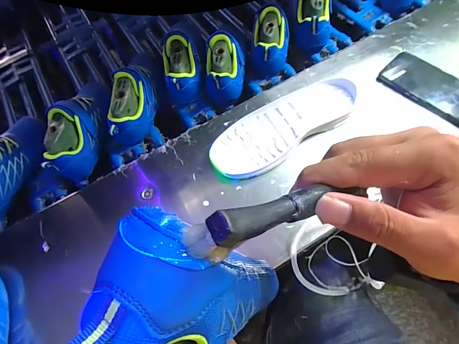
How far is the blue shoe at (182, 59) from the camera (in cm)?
47.7
